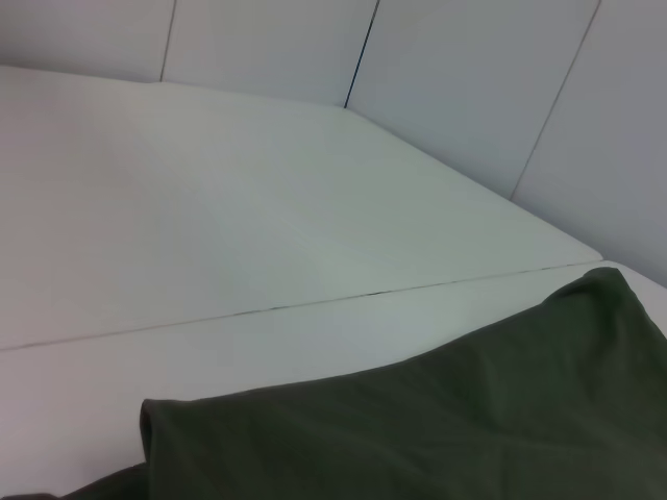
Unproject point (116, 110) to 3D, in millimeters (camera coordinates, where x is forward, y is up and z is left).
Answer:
(813, 183, 267)

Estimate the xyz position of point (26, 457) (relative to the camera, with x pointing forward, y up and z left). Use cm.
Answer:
(30.0, -9.5, 14.0)

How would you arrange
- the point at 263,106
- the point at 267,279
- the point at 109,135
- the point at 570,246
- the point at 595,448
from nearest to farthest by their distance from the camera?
the point at 595,448 → the point at 267,279 → the point at 109,135 → the point at 570,246 → the point at 263,106

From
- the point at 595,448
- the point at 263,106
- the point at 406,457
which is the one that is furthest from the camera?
the point at 263,106

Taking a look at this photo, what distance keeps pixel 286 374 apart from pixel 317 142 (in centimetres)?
61.4

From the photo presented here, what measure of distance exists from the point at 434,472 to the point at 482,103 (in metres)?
0.831

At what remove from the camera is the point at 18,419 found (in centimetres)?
31.9

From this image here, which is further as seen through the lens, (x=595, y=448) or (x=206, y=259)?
(x=206, y=259)

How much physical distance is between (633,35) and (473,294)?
0.504 meters

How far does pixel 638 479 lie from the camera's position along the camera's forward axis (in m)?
0.428

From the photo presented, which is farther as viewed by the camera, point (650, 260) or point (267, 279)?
point (650, 260)

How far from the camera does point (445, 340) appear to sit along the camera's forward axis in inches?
20.78

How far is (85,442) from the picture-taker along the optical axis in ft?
1.046

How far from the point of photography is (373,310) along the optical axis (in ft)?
1.758

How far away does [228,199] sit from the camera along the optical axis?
663 mm

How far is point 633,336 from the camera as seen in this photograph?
53.6 cm

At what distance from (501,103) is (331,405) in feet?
2.673

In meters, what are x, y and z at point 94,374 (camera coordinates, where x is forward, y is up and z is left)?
(0.365, -0.069, 0.132)

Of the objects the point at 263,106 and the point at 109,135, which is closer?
the point at 109,135

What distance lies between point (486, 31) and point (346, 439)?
2.914 ft

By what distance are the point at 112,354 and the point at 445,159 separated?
33.21 inches

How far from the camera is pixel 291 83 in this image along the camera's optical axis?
1156 mm

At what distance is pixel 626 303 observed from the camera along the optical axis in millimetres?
547
